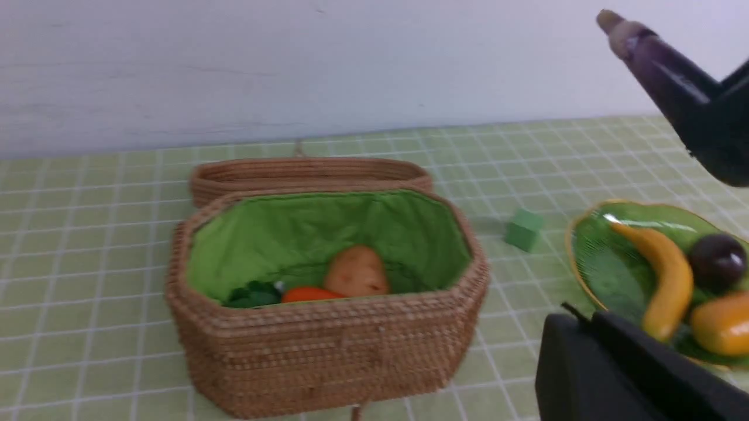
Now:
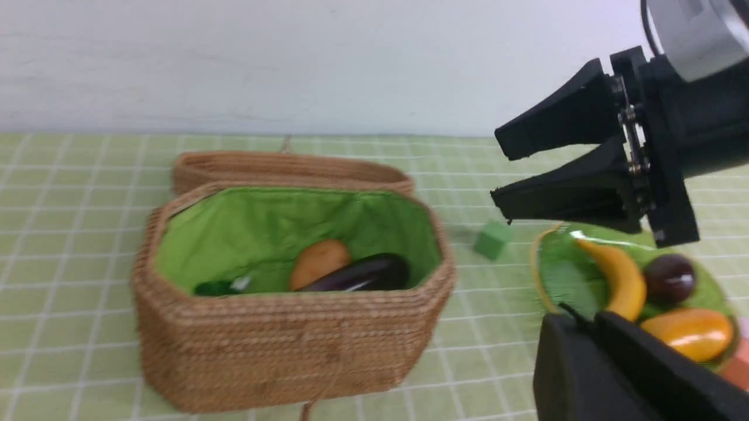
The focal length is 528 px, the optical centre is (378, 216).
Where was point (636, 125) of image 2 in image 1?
moved
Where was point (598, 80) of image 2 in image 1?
moved
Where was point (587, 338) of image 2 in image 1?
on the gripper
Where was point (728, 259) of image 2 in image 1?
out of view
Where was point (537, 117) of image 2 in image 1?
moved
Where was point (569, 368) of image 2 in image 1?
on the gripper
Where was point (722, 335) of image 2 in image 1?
out of view
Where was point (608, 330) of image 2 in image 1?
on the gripper
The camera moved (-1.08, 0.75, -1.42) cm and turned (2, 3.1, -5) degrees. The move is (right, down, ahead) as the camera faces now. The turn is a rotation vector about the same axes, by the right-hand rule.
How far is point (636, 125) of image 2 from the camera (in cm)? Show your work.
Match in image 1: it moved, so can't triangulate
Depth: about 27.8 cm
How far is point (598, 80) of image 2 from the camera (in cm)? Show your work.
Match in image 1: it moved, so can't triangulate
Depth: about 29.4 cm
